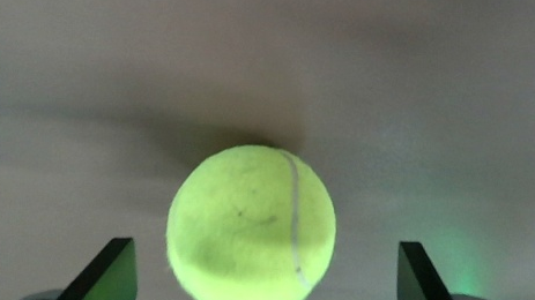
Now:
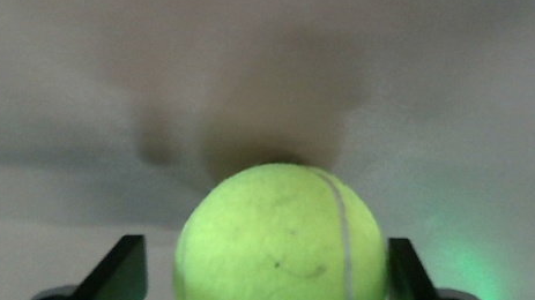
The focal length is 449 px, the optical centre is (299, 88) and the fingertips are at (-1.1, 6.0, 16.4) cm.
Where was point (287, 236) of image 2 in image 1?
[249, 194]
